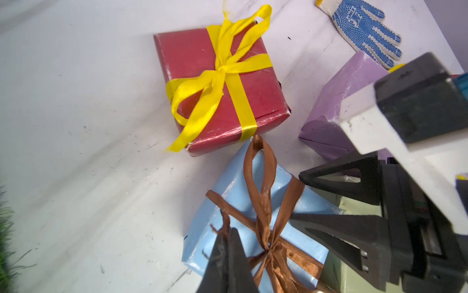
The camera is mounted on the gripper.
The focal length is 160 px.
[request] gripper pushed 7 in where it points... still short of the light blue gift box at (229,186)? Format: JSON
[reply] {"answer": false}
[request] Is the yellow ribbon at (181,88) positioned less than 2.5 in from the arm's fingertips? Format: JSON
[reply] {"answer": false}
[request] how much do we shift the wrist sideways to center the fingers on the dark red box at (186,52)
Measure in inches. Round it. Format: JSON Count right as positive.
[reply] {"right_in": -2}
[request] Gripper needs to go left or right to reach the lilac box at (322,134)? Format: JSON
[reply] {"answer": "right"}
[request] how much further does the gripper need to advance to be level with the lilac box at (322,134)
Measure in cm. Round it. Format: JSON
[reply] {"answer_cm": 15}
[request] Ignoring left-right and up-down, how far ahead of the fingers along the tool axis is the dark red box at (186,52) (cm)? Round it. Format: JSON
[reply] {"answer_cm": 16}
